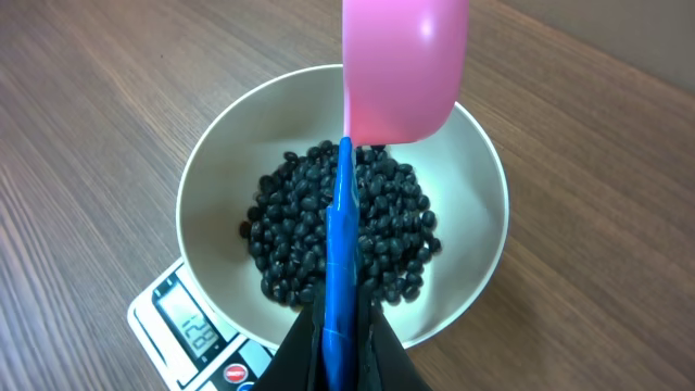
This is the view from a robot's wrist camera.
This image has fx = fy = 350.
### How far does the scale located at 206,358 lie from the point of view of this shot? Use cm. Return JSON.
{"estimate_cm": 22}

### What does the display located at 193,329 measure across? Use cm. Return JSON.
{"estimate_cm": 2}

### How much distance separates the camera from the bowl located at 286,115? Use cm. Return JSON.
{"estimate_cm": 23}

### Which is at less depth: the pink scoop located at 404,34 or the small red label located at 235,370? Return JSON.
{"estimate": "pink scoop"}

